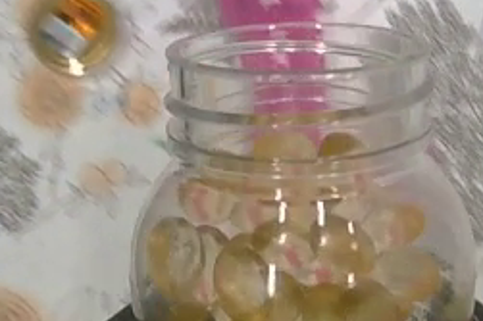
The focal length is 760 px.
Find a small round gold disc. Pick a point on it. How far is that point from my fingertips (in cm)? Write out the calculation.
Where the fingertips would meet: pixel (309, 307), depth ~ 14.9 cm
Small round gold disc: pixel (74, 18), depth ~ 33.0 cm
Ahead = object depth - fingertip depth = 33.0 - 14.9 = 18.1 cm
Right of the fingertips ~ -10.5 cm
Down from the fingertips ~ -10.3 cm
Total distance = sqrt(ahead**2 + right**2 + down**2) = sqrt(18.1**2 + (-10.5)**2 + (-10.3)**2) = 23.3 cm
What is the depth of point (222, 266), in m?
0.095
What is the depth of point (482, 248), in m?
0.326
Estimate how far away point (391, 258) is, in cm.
9.6
